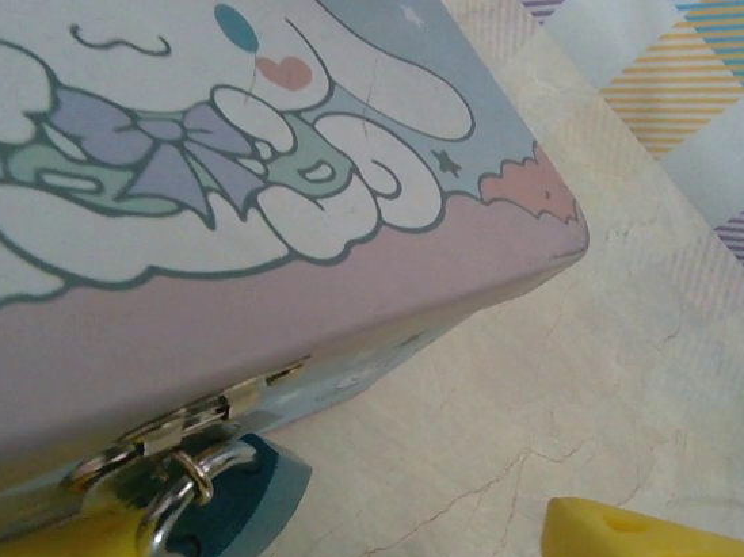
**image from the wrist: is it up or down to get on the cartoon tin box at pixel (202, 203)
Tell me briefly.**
Up, in the image.

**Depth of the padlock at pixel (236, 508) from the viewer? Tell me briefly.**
0.088 m or so.

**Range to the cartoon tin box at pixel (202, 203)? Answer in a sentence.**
I'd say 0.053 m.

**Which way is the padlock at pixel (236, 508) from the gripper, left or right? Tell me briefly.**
Easy: left.

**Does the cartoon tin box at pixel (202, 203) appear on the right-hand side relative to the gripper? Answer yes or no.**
no

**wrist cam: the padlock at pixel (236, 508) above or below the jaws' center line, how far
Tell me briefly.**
Looks like 0.006 m up.

